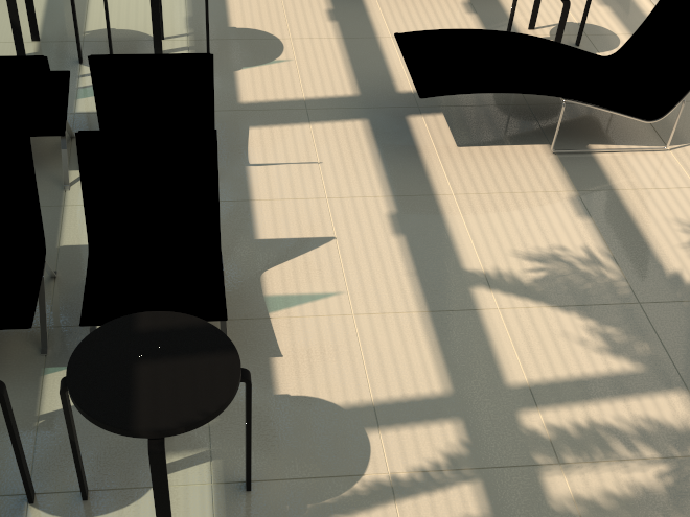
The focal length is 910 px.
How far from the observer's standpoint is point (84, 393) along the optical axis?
3.38 meters

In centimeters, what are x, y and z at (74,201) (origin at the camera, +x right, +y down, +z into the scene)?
(-168, -35, 572)

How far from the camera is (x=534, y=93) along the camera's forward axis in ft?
20.5

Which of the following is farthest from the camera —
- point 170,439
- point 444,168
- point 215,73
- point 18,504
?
point 215,73

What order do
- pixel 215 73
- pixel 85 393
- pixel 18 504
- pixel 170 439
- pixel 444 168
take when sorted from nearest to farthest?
pixel 85 393
pixel 18 504
pixel 170 439
pixel 444 168
pixel 215 73

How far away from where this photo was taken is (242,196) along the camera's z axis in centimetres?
588

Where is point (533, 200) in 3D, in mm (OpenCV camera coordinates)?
(1204, -356, 6079)

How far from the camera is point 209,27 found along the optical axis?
7.78 m

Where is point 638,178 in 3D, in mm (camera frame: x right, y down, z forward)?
(1943, -510, 6375)

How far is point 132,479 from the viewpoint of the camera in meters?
4.00

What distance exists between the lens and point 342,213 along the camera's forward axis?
19.1 feet

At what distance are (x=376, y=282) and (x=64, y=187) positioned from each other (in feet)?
6.92

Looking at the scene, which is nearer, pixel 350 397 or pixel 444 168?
pixel 350 397

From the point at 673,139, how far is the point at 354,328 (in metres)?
3.16

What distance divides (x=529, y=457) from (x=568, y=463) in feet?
0.60

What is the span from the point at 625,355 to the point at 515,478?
114 cm

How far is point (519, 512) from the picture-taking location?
159 inches

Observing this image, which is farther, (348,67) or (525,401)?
(348,67)

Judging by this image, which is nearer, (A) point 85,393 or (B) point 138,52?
(A) point 85,393

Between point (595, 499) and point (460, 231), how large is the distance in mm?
2096

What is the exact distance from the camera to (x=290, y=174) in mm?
6122

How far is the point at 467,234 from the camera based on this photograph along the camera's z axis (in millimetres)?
5727

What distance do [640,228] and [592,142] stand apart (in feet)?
3.34
